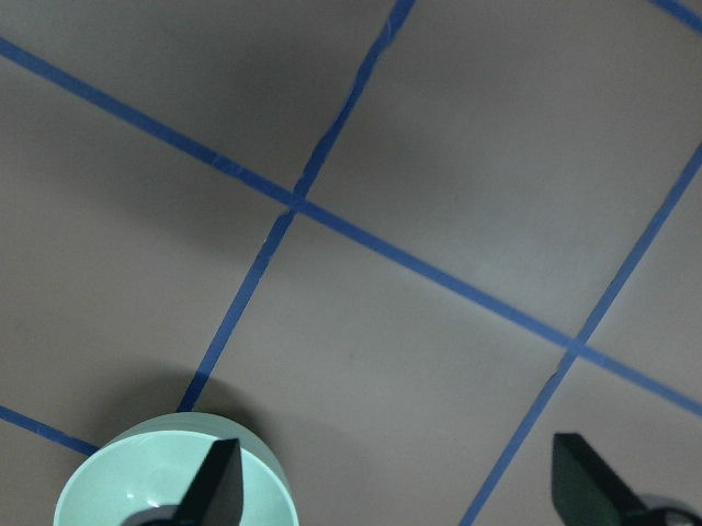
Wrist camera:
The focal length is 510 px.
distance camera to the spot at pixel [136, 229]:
34.5 centimeters.
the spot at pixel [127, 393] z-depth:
36.8 centimeters.
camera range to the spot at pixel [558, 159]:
35.3 centimeters.
